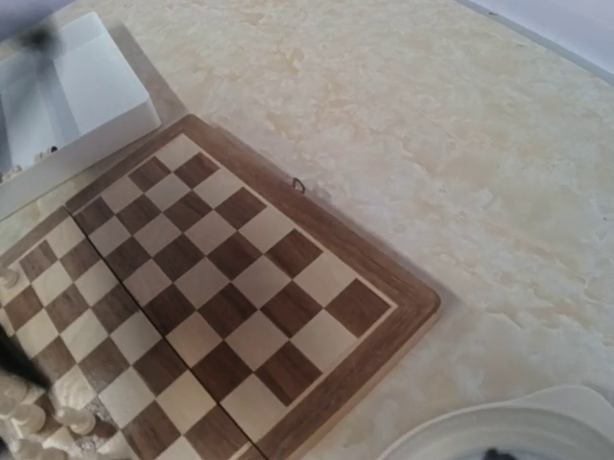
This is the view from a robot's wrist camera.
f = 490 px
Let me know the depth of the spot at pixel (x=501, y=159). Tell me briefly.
Somewhere near 15.2 inches.

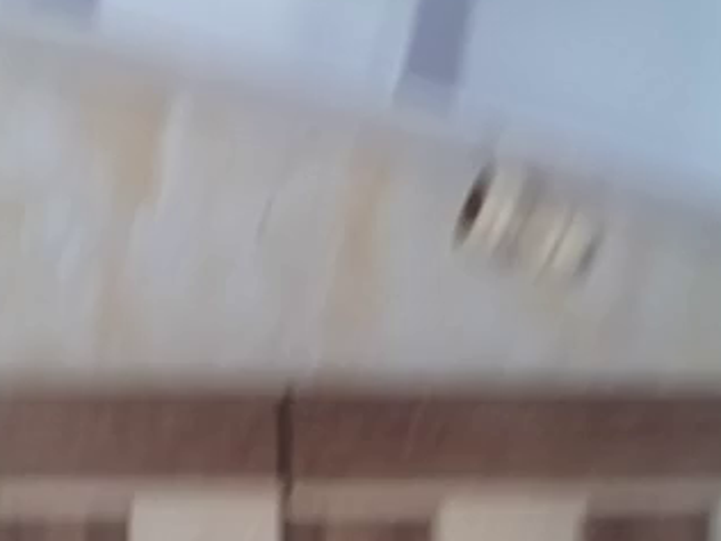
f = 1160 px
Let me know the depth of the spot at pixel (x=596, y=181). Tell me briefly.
Somewhere near 10.5 inches.

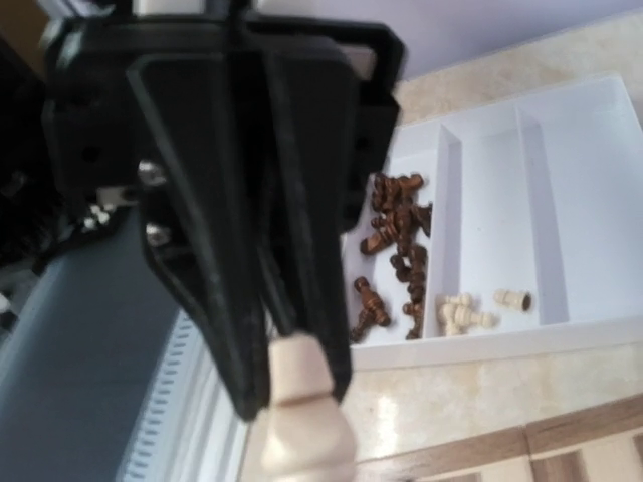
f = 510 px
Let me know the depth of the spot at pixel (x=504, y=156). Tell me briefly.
Somewhere near 18.9 inches.

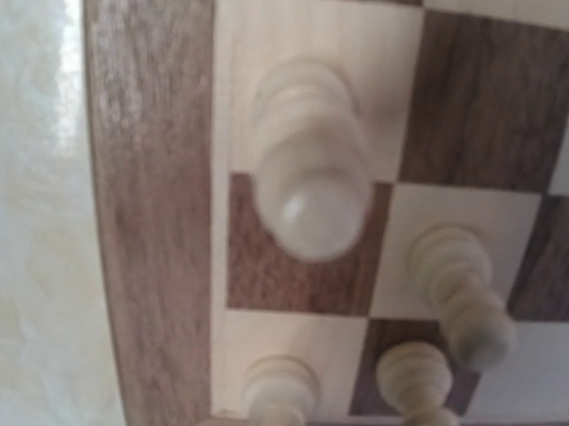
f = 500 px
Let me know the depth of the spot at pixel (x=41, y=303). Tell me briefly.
Somewhere near 5.3 inches.

